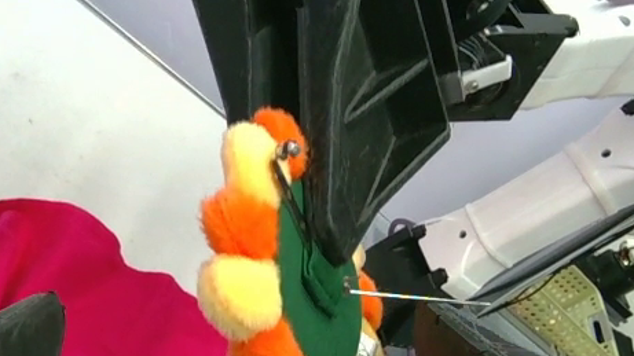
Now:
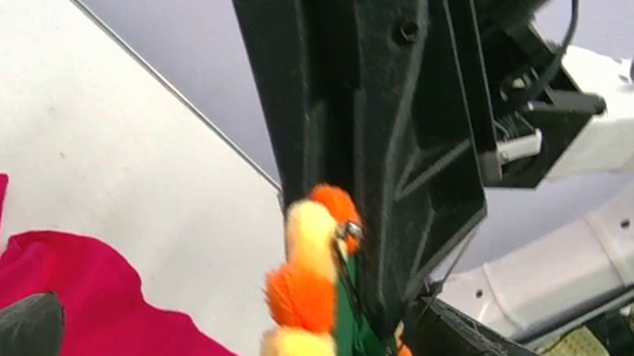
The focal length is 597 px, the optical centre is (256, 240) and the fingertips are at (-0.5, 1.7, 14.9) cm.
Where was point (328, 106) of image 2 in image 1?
[273, 30]
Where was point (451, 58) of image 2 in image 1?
out of view
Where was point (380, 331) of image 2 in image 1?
[333, 258]
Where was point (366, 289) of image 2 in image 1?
[314, 214]
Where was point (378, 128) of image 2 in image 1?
[323, 46]
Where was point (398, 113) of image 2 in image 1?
[342, 28]
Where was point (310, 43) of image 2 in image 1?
out of view
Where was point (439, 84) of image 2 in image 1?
out of view
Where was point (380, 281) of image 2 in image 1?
[329, 204]
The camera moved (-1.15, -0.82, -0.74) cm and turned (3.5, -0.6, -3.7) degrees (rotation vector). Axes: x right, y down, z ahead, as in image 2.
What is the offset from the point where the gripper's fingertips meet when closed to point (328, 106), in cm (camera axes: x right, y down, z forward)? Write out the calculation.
Match in image 1: (273, 30)
Lens distortion: small
Corrected for the turn = (273, 30) rotated by (-3.5, 0.6, 3.7) degrees = (291, 72)
Parallax in x = 291 - 328 = -37 px
Pixels from centre = 291 - 256 = 35 px
Depth = (focal length × move right - pixels from centre × move ahead) / parallax = (597 × (-1.15) - 35 × (-0.74)) / (-37) = (-686.55 - (-25.9)) / (-37) = -660.65 / (-37) = 17.9 cm
Right of the camera = (x - centre x) × depth / focal length = (328 - 256) × 17.9 / 597 = 2.2 cm
Down from the camera = (y - centre y) × depth / focal length = (106 - 240) × 17.9 / 597 = -4.0 cm
Offset = (right, down, depth) - fingertips = (2.2, -4.0, 17.9) - (-0.5, 1.7, 14.9) = (2.7, -5.7, 3.0) cm
Is that point where the fingertips would close? no
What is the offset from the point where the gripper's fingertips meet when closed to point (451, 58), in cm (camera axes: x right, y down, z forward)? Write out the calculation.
Match in image 1: out of view, so can't triangulate
Depth by eye ≈ 17.6 cm
Right of the camera = (x - centre x) × depth / focal length = (451 - 256) × 17.6 / 597 = 5.7 cm
Down from the camera = (y - centre y) × depth / focal length = (58 - 240) × 17.6 / 597 = -5.4 cm
Offset = (right, down, depth) - fingertips = (5.7, -5.4, 17.6) - (-0.5, 1.7, 14.9) = (6.2, -7.1, 2.7) cm
Is that point where the fingertips would close? no
